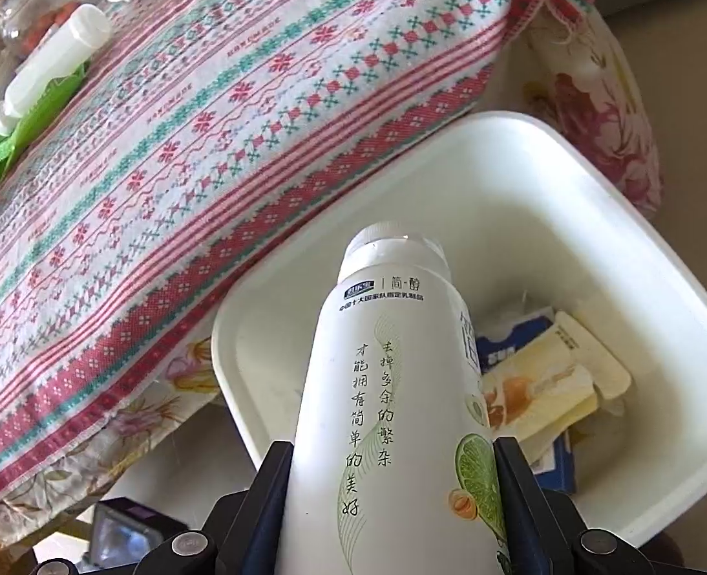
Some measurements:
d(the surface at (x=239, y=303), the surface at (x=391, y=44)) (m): 0.16
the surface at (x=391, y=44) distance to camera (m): 0.20
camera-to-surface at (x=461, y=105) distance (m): 0.22
